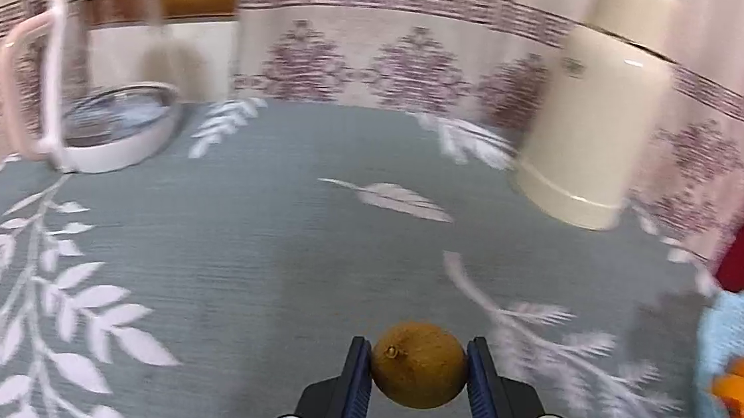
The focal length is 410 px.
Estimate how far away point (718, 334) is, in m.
0.233
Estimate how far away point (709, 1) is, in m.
0.494
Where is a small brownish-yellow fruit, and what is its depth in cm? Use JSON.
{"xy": [418, 363], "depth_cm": 11.1}
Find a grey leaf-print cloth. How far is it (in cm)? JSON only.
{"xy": [171, 296], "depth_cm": 21.2}
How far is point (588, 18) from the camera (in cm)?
31.4
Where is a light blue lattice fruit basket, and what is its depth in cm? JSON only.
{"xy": [735, 333], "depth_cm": 24.2}
